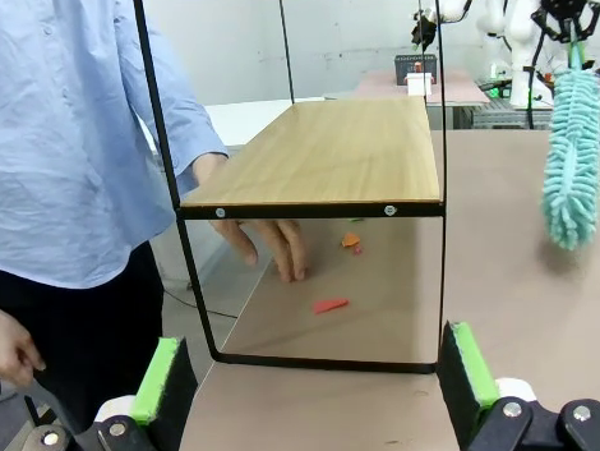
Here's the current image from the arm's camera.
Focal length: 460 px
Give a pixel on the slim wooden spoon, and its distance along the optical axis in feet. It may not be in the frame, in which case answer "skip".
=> skip
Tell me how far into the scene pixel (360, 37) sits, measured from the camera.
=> 10.4 ft
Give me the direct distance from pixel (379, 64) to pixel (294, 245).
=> 9.9 ft
